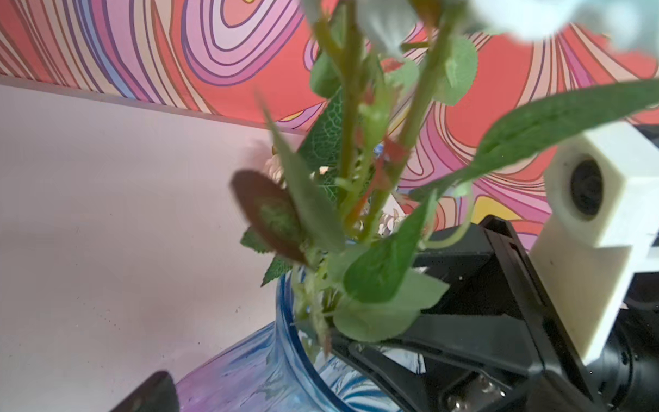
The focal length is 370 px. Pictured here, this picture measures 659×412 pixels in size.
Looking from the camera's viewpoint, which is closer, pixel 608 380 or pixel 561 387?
pixel 561 387

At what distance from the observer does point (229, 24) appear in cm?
53.5

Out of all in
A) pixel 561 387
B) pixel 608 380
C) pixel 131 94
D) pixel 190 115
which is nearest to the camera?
pixel 561 387

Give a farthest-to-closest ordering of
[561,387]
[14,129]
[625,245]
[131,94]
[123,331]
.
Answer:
[131,94] → [14,129] → [123,331] → [625,245] → [561,387]

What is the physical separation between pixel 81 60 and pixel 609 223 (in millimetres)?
569

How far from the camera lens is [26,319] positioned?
0.30 metres

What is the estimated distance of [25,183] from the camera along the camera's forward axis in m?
0.36

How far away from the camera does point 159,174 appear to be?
466 mm

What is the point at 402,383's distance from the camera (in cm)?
15.8

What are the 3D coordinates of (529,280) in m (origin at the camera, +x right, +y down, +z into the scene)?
(0.092, 0.032, 0.163)

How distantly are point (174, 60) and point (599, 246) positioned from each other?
22.17 inches

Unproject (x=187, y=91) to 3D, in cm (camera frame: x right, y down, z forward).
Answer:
(-22.2, -17.1, 58.4)

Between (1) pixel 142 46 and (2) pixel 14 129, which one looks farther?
(1) pixel 142 46

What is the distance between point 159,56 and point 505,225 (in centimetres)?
51.1

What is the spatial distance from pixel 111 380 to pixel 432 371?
0.891ft

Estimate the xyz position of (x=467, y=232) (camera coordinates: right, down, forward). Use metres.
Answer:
(0.067, 0.012, 0.174)

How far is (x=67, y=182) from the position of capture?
39.1cm

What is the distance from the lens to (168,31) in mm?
500

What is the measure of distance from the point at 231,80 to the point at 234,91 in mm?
23

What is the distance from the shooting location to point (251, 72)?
61.7 cm

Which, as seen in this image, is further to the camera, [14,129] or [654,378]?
[14,129]

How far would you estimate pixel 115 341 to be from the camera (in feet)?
1.08

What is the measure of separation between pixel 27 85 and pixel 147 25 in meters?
0.15
